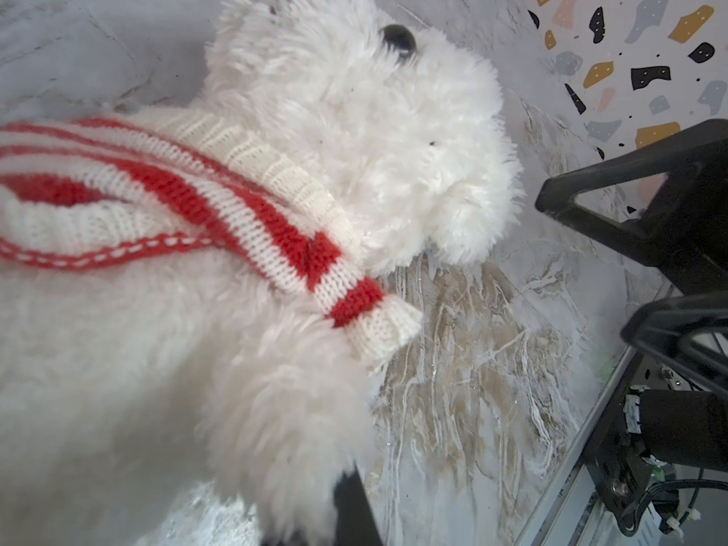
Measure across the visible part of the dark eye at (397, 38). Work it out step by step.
True span ≈ 1.3 cm
Edge pixels: (387, 26), (412, 54)
Span in the image = √((412 - 387)² + (54 - 26)²) = 38 px
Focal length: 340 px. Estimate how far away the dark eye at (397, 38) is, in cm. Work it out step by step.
Depth = focal length · true span / span in the image = 340 · 1.3 / 38 = 11.6 cm
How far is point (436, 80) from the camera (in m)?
0.124
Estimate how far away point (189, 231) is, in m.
0.086
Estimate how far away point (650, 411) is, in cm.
33.0
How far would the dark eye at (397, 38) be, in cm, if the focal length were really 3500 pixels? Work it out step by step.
Depth = focal length · true span / span in the image = 3500 · 1.3 / 38 = 119.7 cm
